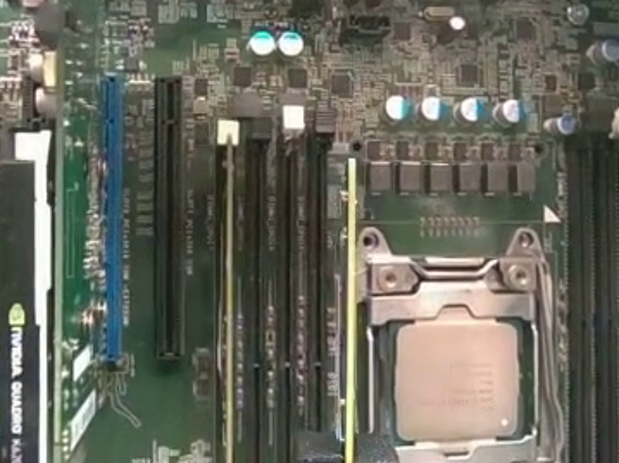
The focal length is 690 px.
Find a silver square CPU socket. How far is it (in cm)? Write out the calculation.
Position in the image: (456, 374)
Edge pixels: (395, 382), (519, 382)
Apparent size = 519 − 395 = 124 px
Actual size ≈ 4.3 cm
Depth = focal length × actual size / apparent size = 690 × 4.3 / 124 = 23.9 cm
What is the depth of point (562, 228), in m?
0.244
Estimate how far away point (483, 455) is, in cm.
23.1
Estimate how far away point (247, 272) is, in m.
0.225
